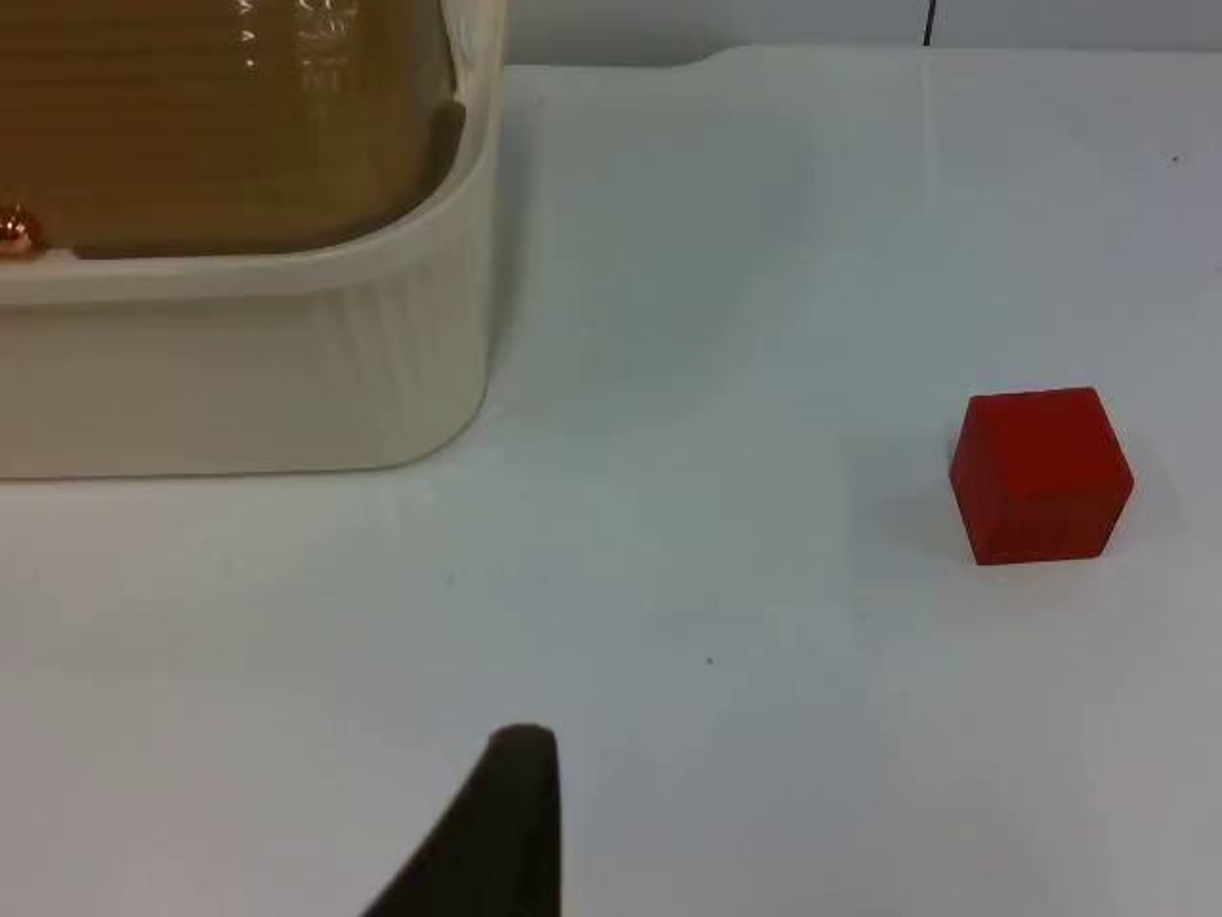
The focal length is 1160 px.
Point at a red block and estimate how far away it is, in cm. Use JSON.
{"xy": [1041, 478], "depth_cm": 43.5}
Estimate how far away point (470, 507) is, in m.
0.498
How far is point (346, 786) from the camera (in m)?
0.416
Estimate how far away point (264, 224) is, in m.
0.407
